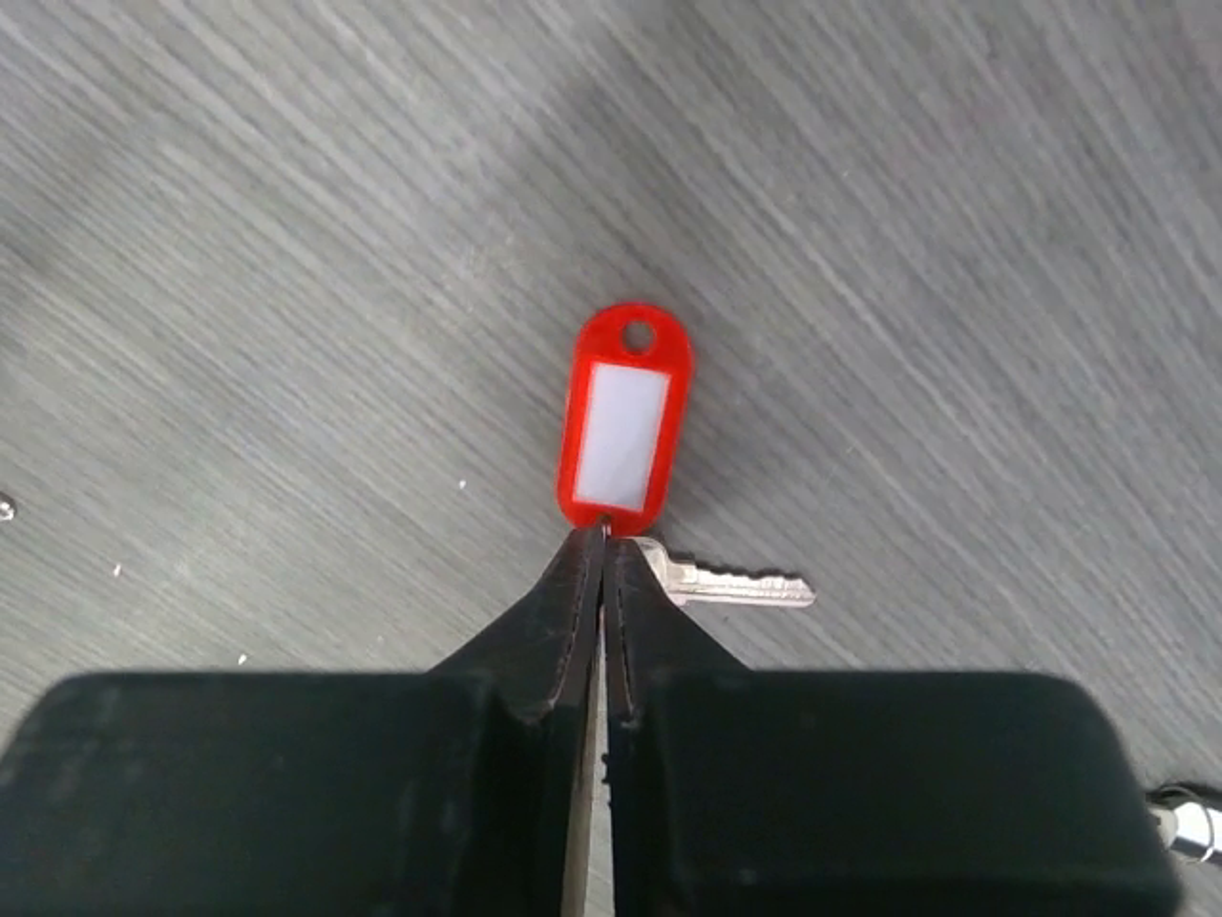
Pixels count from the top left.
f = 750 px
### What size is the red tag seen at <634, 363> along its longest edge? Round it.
0.04 m

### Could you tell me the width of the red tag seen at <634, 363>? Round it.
0.02 m

